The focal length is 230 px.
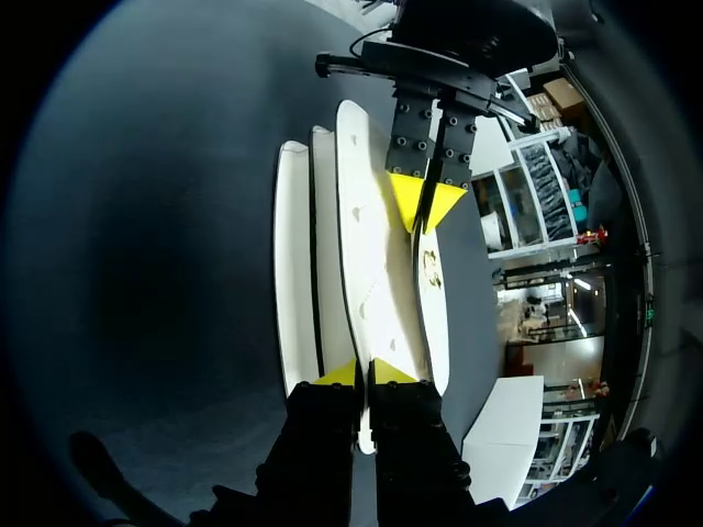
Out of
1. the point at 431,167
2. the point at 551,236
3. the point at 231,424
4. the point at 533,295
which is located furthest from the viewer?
the point at 533,295

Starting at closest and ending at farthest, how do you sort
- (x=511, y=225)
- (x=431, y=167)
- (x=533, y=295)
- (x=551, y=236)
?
(x=431, y=167) → (x=551, y=236) → (x=511, y=225) → (x=533, y=295)

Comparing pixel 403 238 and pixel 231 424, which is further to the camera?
pixel 403 238

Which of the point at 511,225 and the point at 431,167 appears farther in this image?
the point at 511,225

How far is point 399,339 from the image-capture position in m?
0.129

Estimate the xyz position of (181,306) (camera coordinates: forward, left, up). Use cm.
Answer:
(9.0, 9.2, -1.7)

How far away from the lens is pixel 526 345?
3.193 m

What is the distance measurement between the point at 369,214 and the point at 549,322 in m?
4.334

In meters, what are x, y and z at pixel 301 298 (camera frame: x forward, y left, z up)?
(0.139, 0.038, -0.016)

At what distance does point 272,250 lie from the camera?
0.135 metres

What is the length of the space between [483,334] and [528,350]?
158.02 inches

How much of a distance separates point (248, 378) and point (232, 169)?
0.411 feet

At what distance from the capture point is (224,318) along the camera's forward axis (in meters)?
0.107

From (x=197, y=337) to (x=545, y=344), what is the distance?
4414 millimetres

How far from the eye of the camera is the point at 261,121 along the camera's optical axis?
0.136 m

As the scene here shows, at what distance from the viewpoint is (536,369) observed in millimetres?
2954

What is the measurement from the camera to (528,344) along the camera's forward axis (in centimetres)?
313.9

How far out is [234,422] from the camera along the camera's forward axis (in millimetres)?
95

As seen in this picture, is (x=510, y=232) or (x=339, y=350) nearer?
(x=339, y=350)

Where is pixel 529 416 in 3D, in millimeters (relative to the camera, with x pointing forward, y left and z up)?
(308, -334, -290)

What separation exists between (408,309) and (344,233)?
6.5 centimetres

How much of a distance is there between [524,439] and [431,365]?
34.9cm

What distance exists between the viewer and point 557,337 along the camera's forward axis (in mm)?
2796
